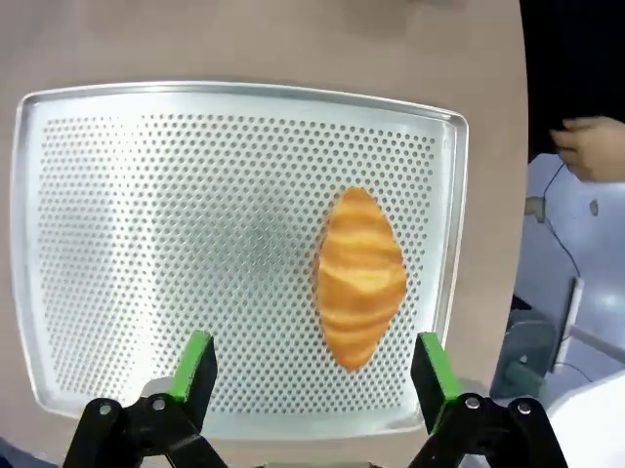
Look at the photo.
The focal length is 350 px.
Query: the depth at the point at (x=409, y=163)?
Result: Approximately 0.292m
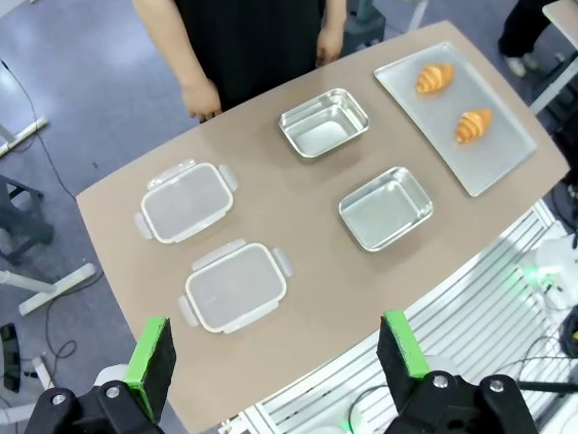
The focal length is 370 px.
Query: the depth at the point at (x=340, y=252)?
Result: Approximately 0.768m
